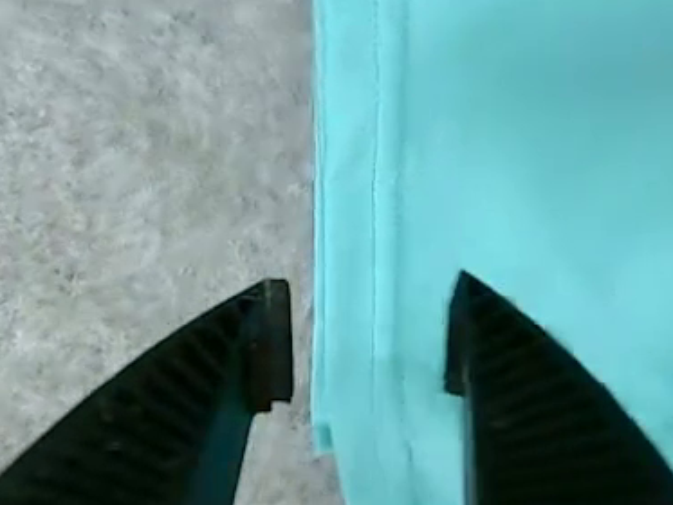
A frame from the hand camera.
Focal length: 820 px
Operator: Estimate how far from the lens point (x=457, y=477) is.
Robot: 0.234 m.
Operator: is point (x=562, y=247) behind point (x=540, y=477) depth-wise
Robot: Yes.
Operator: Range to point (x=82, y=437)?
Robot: 0.097 m.
